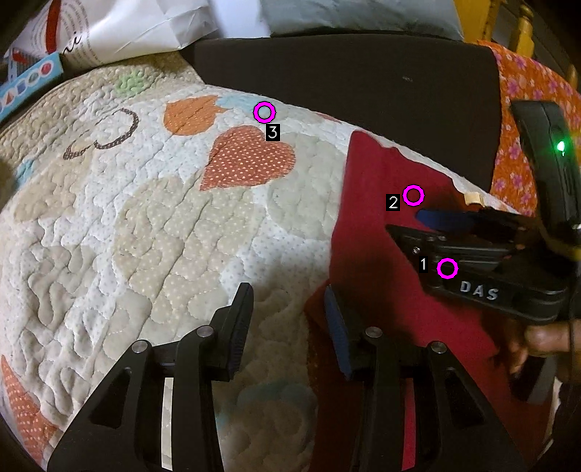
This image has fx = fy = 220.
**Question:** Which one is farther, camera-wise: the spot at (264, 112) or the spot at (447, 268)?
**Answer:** The farther one is the spot at (264, 112).

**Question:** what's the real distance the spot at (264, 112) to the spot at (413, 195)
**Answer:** They're about 20.3 centimeters apart.

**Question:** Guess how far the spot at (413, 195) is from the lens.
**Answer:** The depth is 19.7 centimeters.

